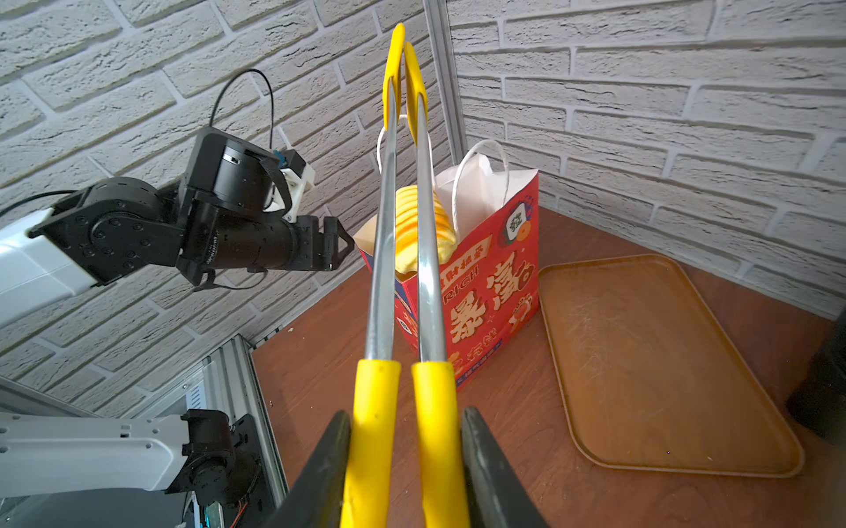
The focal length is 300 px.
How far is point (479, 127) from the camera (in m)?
0.763
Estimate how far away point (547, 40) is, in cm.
51.8
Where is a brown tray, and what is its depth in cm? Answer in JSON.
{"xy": [668, 405], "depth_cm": 37.7}
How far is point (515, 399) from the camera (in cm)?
43.6
